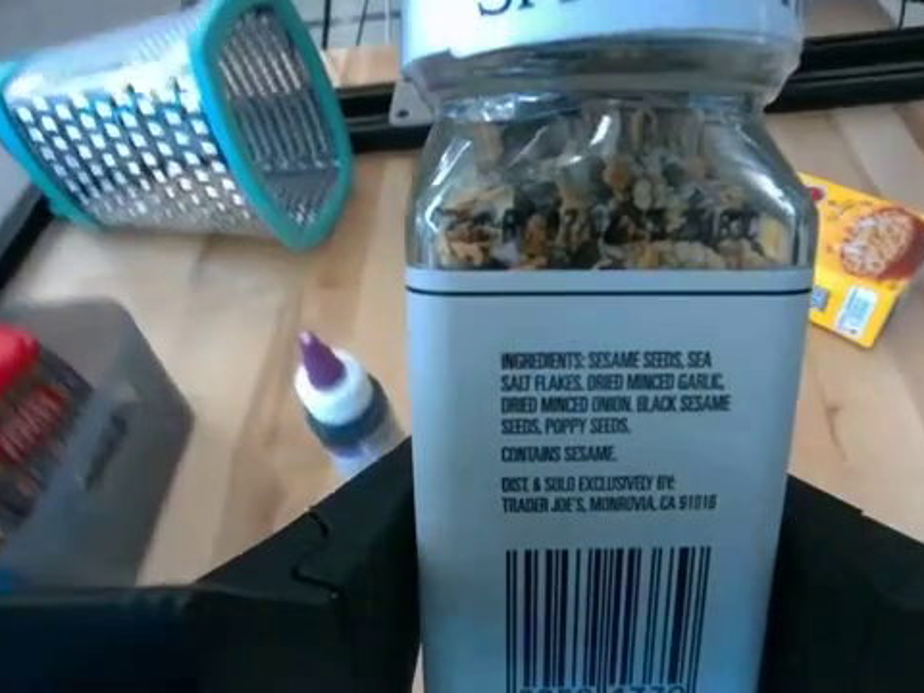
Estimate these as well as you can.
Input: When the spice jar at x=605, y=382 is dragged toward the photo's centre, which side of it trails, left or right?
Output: right
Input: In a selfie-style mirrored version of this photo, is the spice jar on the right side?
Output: no
